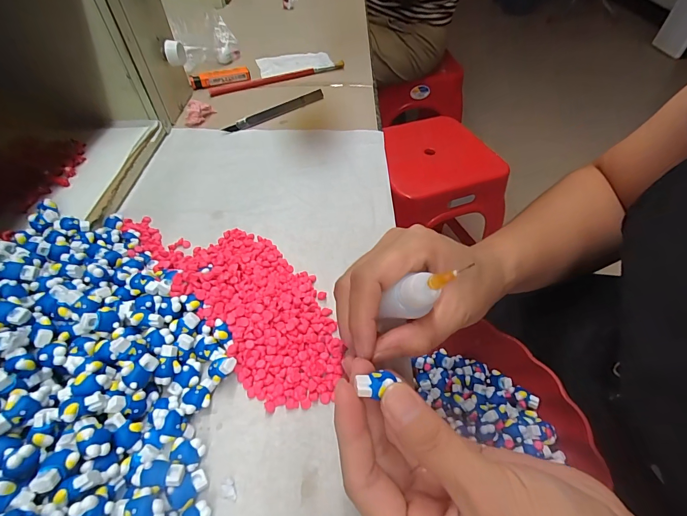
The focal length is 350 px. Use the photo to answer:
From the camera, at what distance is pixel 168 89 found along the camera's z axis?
41.9 centimetres

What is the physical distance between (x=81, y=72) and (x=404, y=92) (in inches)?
34.64

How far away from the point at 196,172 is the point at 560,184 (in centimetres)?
35.0

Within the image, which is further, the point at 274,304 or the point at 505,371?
the point at 505,371

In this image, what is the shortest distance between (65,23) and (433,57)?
0.915m

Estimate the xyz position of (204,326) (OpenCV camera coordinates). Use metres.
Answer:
(-0.091, 0.045, 0.231)

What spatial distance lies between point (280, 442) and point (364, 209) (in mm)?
194

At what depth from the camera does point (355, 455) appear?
0.143 metres

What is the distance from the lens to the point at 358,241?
0.287m

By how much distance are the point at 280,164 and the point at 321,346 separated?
214 millimetres

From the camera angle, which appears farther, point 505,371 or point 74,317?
point 505,371

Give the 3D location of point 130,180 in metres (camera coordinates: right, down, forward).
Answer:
(-0.202, -0.074, 0.336)

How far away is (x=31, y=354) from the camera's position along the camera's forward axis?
0.637ft

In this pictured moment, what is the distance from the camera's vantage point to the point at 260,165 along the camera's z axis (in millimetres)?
364

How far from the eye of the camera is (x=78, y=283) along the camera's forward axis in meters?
0.232

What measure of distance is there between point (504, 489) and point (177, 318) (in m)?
0.198

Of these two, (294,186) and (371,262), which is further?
(294,186)

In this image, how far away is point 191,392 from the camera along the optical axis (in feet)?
0.669

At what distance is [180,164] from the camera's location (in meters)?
0.371

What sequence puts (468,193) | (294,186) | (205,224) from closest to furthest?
(205,224), (294,186), (468,193)

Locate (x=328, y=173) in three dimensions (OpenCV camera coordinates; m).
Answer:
(-0.015, -0.085, 0.356)

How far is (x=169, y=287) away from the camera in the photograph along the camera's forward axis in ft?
0.769

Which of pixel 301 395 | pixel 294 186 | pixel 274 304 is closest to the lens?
pixel 301 395
